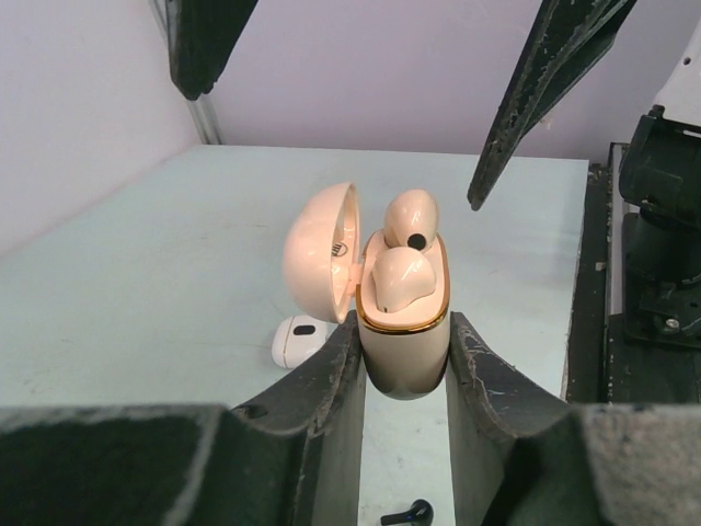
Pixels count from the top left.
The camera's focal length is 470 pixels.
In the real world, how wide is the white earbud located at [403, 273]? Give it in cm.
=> 1.4cm
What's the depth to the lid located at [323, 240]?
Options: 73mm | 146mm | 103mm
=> 103mm
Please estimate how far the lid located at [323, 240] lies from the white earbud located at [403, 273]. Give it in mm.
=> 19mm
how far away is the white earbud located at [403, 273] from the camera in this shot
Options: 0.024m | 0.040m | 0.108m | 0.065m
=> 0.108m
